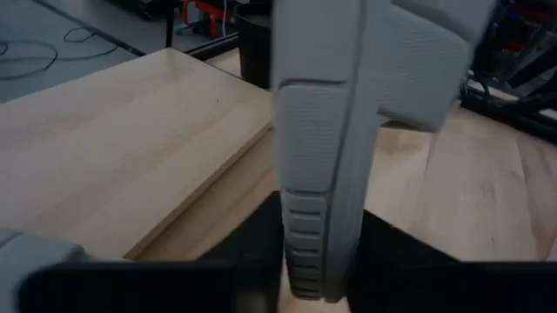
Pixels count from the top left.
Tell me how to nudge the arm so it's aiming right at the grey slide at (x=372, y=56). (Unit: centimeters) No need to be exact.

right: 1 cm, up: 6 cm

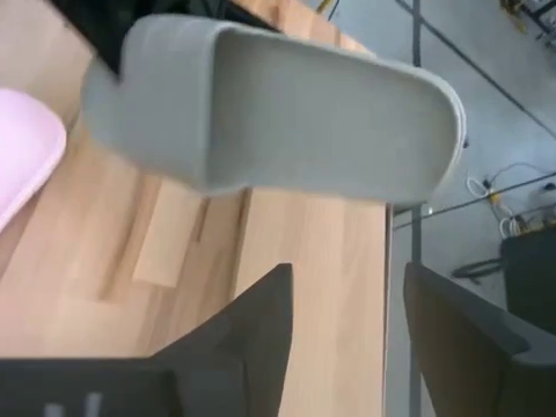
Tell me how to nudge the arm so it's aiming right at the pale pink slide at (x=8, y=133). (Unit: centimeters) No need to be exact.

left: 27 cm, up: 1 cm

